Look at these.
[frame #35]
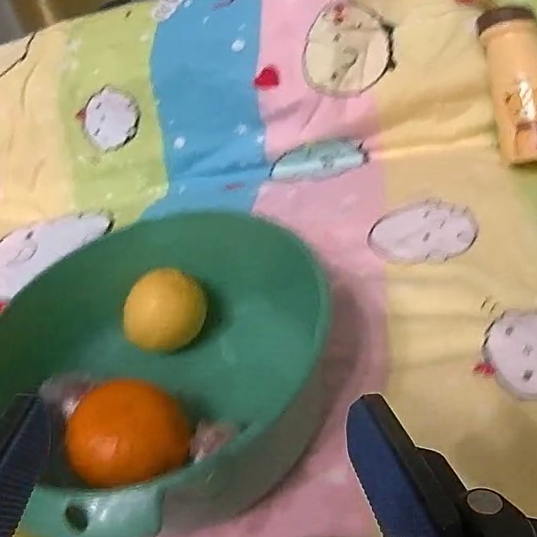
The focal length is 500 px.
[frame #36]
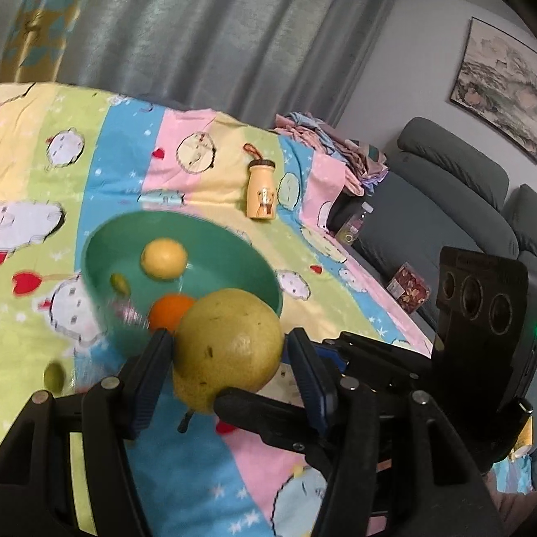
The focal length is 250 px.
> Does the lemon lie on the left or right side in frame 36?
Left.
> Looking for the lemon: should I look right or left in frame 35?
Left.
